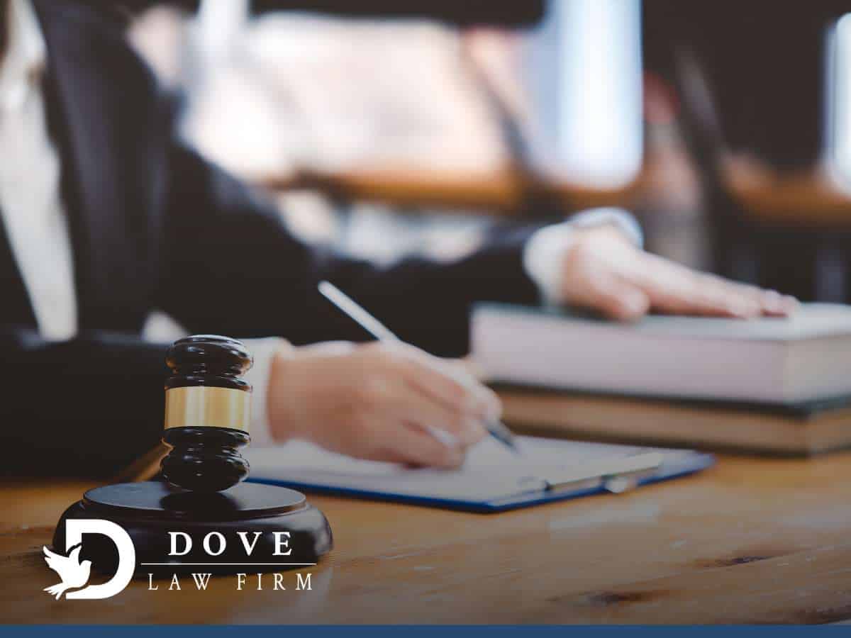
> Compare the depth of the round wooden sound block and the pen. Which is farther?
The pen
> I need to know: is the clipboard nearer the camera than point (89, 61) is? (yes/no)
Yes
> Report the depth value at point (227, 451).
73.6cm
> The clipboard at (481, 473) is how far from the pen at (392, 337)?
11.8cm
